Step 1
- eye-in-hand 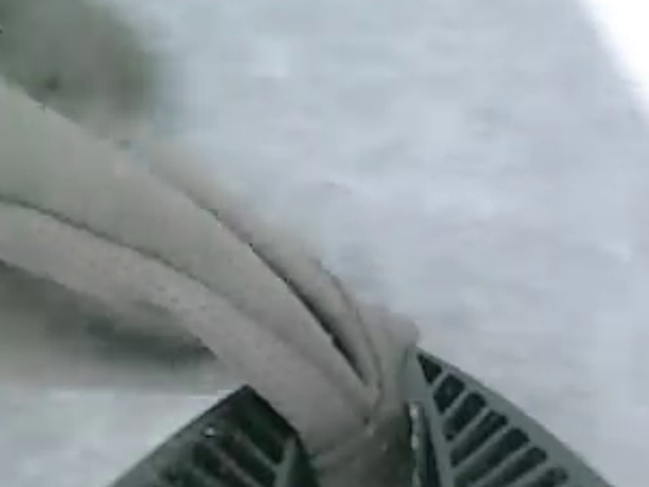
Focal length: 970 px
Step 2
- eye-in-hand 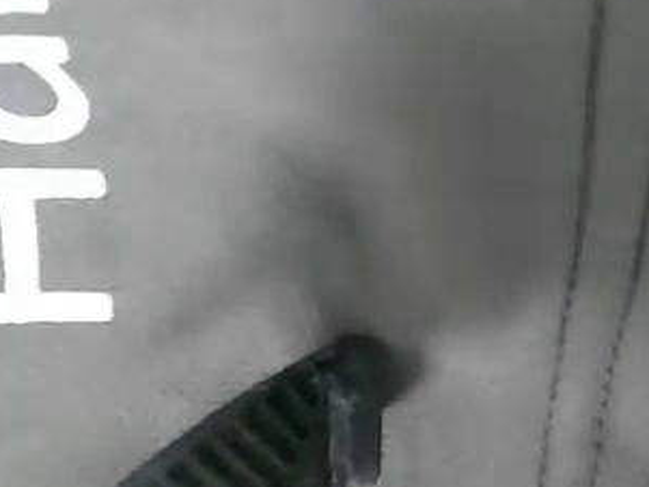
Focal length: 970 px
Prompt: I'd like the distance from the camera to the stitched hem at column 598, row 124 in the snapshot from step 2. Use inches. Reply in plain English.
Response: I'd estimate 3.5 inches.

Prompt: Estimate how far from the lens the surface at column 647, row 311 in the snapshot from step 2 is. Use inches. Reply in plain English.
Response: I'd say 4.0 inches.

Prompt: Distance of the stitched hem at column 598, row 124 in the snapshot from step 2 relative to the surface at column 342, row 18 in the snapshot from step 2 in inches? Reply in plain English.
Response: I'd say 1.0 inches.

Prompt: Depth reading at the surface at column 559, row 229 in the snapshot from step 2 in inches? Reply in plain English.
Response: That's 3.9 inches.

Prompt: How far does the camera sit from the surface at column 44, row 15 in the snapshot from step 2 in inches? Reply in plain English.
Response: Roughly 3.6 inches.

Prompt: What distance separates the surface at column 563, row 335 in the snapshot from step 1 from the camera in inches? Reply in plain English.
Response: The surface at column 563, row 335 in the snapshot from step 1 sits about 16.9 inches away.

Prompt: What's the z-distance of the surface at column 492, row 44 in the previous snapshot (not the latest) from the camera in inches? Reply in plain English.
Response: Maybe 17.1 inches.

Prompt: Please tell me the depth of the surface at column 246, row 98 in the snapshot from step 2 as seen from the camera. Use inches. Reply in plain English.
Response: About 3.7 inches.

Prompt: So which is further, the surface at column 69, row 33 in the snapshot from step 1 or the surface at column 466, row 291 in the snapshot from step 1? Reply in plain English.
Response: Farther: the surface at column 466, row 291 in the snapshot from step 1

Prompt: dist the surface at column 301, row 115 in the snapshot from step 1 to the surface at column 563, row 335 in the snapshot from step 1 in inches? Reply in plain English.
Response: It's about 6.1 inches.

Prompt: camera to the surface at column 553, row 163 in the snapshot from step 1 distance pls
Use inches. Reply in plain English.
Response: About 17.3 inches from the camera.

